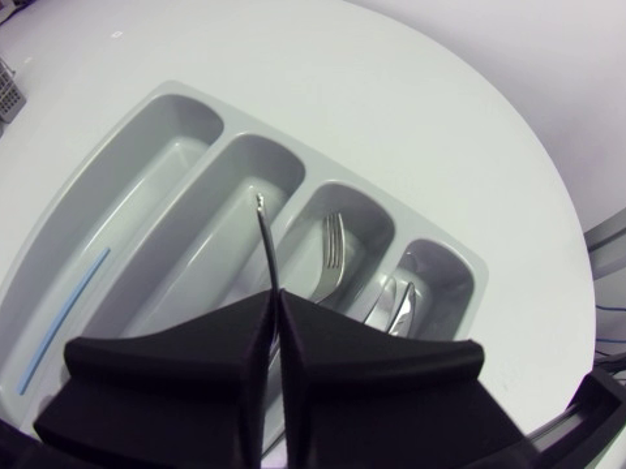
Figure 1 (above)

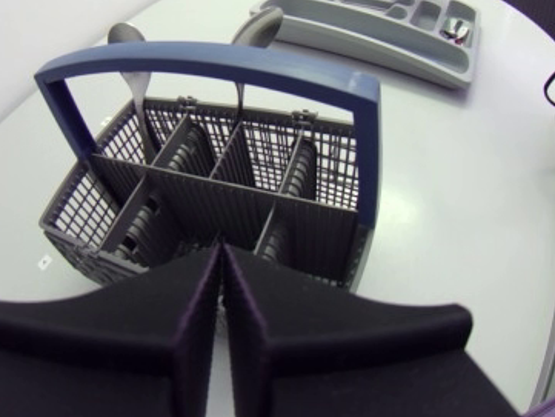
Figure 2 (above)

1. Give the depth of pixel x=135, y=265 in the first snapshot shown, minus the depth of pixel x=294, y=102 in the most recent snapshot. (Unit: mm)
-283 mm.
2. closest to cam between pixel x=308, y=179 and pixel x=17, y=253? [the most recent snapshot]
Pixel x=308, y=179.
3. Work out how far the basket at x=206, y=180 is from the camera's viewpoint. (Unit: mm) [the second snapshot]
231 mm.
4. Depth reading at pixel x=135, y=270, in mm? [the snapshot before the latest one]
161 mm.
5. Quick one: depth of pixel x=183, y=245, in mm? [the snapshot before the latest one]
200 mm.
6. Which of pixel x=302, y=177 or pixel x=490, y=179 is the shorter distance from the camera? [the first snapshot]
Pixel x=302, y=177.
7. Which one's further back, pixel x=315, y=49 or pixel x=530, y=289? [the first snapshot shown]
Pixel x=315, y=49.
